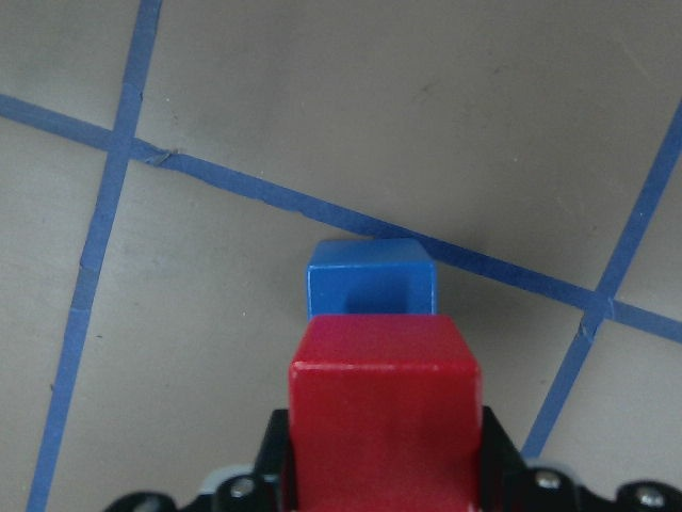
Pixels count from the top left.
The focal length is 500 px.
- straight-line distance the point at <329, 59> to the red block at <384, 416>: 15.7cm
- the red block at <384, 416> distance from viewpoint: 13.0cm
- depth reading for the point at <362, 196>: 23.0cm
